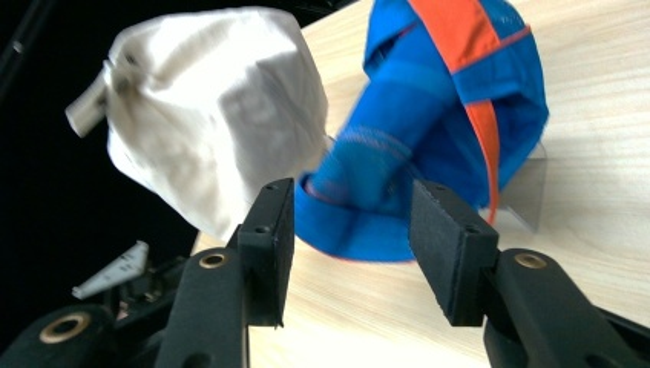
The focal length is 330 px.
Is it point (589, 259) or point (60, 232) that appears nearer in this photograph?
point (589, 259)

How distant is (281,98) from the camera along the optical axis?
24.8 cm

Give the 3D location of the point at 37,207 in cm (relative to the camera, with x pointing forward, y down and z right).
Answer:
(102.4, 7.5, -88.8)

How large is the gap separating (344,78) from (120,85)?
0.324 meters

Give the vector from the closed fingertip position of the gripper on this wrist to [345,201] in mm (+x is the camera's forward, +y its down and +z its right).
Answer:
(74, 3, 3)

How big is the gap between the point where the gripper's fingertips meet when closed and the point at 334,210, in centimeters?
7.5

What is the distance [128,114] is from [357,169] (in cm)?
17.2

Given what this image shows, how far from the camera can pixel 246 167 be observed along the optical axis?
24.2 centimetres

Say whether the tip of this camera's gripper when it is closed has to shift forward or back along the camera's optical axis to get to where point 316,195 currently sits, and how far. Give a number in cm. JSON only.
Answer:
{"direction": "forward", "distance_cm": 7.5}

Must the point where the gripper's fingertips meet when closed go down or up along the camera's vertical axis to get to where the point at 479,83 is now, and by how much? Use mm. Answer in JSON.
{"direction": "up", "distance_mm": 56}

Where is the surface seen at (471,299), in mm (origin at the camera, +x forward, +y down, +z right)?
(73, 26, 32)

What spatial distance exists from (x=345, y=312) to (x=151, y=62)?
0.954ft

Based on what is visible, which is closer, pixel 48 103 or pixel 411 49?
pixel 411 49

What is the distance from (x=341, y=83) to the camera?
490 mm

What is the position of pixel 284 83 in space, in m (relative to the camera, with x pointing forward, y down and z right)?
(0.249, -0.075, -0.030)

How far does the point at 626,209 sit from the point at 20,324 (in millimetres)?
1441

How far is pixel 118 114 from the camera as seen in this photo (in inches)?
9.03

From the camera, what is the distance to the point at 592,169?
0.788ft

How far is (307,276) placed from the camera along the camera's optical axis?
16.06 inches

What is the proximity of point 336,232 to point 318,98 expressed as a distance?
0.144m

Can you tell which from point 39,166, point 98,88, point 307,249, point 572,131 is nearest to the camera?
point 98,88

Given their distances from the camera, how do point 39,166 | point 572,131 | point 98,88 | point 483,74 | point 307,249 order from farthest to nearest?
point 39,166
point 307,249
point 572,131
point 98,88
point 483,74

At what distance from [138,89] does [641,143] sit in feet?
1.154

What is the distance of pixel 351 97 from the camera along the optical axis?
462mm

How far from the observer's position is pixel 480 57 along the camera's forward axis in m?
0.166

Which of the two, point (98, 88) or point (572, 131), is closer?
point (98, 88)

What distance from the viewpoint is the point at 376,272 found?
341 mm
